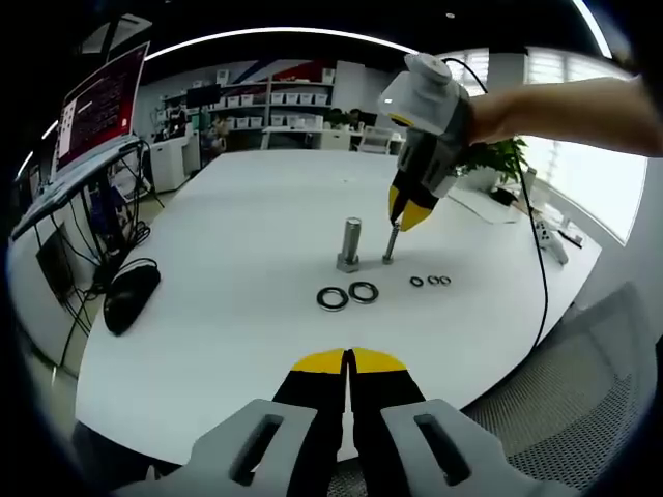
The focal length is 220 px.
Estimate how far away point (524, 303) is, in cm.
25.3
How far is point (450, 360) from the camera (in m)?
0.182
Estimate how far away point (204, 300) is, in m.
0.209
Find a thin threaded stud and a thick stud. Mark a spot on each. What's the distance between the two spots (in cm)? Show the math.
Thin threaded stud: at (391, 244), depth ≈ 29.4 cm
Thick stud: at (350, 244), depth ≈ 26.9 cm
Offset in the image plane ≈ 5.6 cm
Depth offset = 29.4 - 26.9 = 2.5 cm
Distance = √(offset in the image plane² + depth offset²) = √(5.6² + 2.5²) = 6.1 cm
